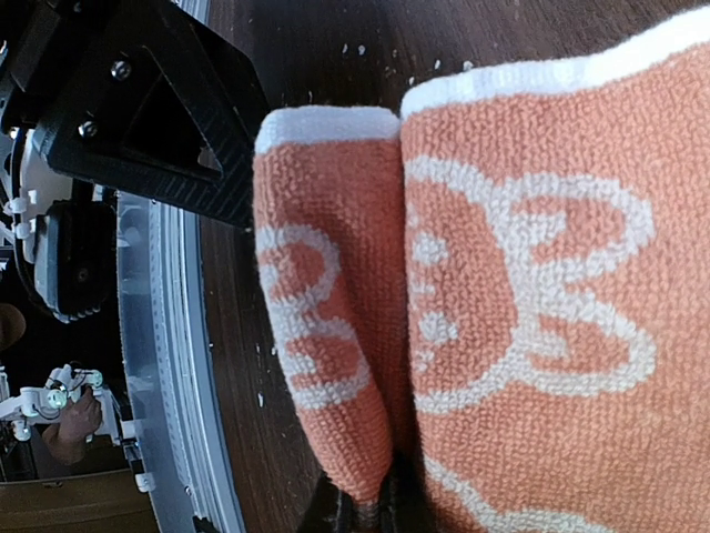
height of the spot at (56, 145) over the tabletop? Approximately 8.9 cm.
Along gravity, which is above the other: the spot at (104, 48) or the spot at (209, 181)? The spot at (104, 48).
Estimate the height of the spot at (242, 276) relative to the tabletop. Approximately 0.0 cm.
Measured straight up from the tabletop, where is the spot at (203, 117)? Approximately 4.6 cm.
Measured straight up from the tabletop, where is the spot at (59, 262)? Approximately 8.7 cm.
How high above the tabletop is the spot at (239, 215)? Approximately 3.3 cm.
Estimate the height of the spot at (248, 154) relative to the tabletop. Approximately 3.4 cm.
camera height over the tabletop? Approximately 7.7 cm.
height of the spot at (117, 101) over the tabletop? Approximately 7.0 cm.
